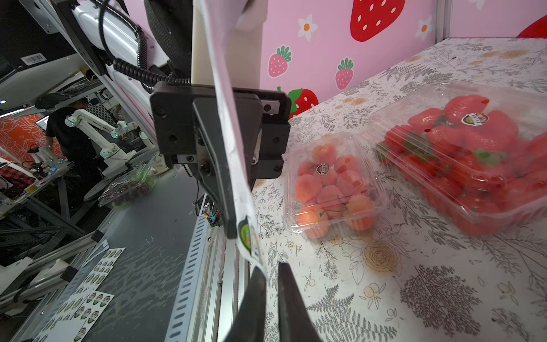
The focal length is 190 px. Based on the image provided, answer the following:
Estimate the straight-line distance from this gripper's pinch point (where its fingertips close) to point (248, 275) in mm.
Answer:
238

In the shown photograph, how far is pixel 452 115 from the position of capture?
258mm

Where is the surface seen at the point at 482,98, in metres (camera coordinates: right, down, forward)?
(0.287, -0.087, 0.258)

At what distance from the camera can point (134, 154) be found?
4.029ft

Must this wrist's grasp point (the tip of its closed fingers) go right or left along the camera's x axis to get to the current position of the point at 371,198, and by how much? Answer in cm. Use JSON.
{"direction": "right", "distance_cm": 12.1}

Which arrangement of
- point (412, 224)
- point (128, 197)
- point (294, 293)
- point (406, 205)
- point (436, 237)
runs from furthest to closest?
point (128, 197) > point (406, 205) > point (412, 224) > point (436, 237) > point (294, 293)

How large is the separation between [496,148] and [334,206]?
0.179 metres

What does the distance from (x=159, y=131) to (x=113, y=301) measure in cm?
43.3

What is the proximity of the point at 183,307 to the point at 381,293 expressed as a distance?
28.7 centimetres

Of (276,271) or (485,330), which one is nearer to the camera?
(485,330)

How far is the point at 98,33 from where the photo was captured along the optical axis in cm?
29.6

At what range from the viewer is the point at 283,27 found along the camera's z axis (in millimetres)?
588

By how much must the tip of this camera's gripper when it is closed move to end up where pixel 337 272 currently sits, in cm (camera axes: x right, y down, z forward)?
(8.6, 7.6, 15.2)

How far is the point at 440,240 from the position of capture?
226 millimetres

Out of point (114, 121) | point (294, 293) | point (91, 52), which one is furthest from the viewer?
point (114, 121)

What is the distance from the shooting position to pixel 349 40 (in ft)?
2.076

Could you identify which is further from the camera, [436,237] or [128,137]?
[128,137]

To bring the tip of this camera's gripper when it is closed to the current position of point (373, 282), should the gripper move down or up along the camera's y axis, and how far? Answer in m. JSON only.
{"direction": "down", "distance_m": 0.074}

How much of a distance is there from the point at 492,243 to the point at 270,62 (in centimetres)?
62.7

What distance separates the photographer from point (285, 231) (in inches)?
12.92

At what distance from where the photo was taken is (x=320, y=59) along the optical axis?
64.9 cm

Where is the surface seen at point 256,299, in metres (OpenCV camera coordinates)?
(-0.005, 0.046, 0.071)

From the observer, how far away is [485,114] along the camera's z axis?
22.0cm

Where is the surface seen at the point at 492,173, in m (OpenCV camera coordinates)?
(0.224, 0.006, 0.192)

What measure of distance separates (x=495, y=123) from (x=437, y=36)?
2.078 feet

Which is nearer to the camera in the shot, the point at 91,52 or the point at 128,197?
the point at 91,52

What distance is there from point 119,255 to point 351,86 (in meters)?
0.872
